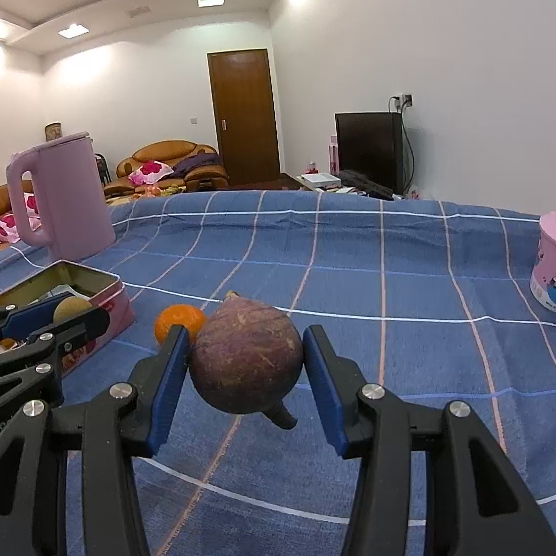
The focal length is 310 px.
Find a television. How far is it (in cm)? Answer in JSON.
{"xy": [368, 139], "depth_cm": 164.4}
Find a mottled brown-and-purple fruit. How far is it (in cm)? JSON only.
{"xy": [247, 353], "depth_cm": 9.9}
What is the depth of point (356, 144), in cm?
179.8
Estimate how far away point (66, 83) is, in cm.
350.7
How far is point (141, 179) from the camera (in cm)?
334.3
